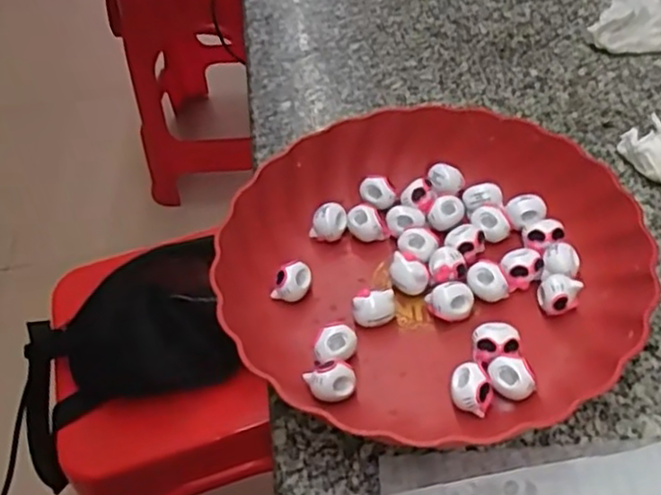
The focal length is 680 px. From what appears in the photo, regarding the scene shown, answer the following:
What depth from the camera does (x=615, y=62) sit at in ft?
1.90

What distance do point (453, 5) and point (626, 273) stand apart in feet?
1.27

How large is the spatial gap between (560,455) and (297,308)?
17.3 cm

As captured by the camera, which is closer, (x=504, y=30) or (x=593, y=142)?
(x=593, y=142)

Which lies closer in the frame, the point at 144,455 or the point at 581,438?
the point at 581,438

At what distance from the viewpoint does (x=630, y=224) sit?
401 millimetres

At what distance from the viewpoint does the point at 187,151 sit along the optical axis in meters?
1.63

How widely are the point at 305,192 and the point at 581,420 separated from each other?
22.4cm

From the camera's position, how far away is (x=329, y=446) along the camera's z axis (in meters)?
0.37

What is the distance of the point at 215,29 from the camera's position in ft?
4.47

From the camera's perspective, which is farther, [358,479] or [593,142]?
[593,142]

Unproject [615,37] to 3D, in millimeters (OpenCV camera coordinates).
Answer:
(247, -183, 587)

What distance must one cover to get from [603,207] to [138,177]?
1.51 m

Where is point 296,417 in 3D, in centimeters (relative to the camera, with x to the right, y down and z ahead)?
(-1.8, 9.4, 37.8)

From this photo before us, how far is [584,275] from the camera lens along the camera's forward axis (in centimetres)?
41.4

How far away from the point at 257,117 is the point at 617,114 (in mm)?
291

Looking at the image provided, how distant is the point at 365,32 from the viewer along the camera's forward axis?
65.5cm

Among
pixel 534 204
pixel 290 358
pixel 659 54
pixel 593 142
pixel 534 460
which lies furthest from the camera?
pixel 659 54

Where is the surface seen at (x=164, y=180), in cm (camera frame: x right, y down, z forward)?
(-41.2, -16.6, 171.6)

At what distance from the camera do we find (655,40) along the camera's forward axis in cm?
58.5

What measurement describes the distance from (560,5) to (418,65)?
0.554ft

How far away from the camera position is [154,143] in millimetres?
1676

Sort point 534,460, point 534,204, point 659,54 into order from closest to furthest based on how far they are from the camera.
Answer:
point 534,460
point 534,204
point 659,54
